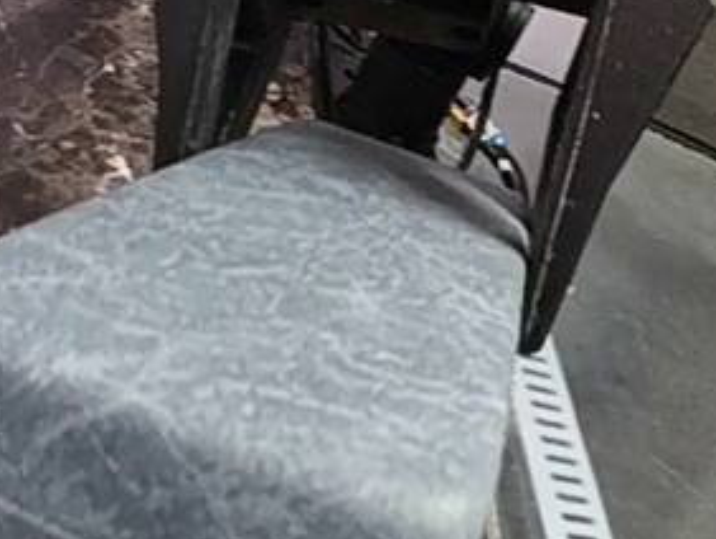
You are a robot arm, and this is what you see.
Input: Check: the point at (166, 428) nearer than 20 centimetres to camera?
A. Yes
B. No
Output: A
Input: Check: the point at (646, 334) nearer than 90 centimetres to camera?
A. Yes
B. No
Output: A
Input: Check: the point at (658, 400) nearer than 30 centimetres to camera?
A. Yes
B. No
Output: B
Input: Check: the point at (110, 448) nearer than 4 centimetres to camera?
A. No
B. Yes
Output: A
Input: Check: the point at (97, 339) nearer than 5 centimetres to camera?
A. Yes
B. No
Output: B
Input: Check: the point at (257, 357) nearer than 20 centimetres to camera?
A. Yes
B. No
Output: A
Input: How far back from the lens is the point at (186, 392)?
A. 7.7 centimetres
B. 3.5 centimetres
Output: A
